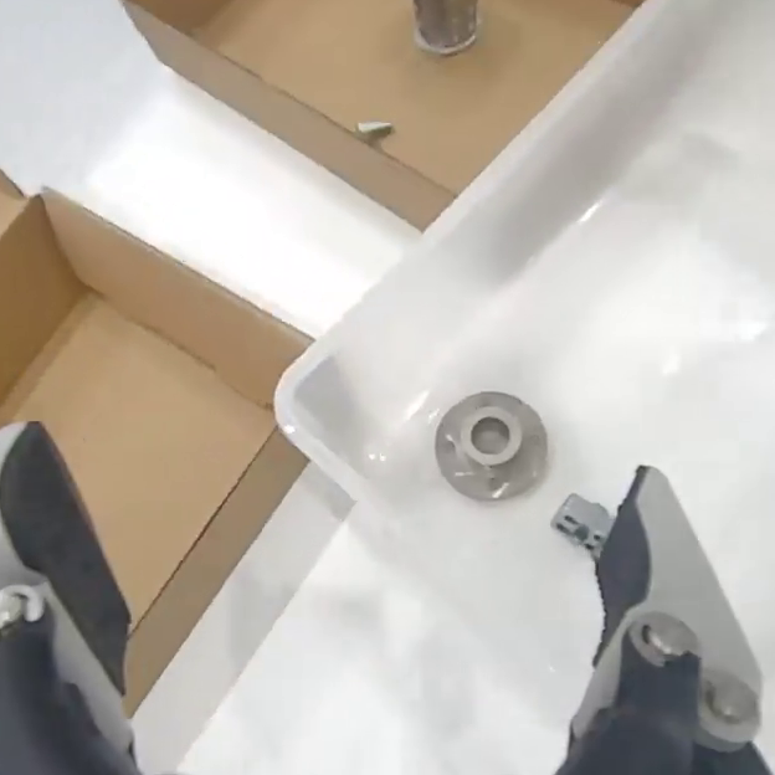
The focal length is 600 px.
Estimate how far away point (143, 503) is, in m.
0.340
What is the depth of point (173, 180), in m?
0.394
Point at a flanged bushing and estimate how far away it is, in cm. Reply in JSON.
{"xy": [493, 442], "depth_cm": 30.0}
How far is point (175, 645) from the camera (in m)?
0.307
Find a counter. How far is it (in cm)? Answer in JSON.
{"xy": [225, 220], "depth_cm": 37.7}
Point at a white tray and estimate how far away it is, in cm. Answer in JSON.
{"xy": [770, 220], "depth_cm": 30.2}
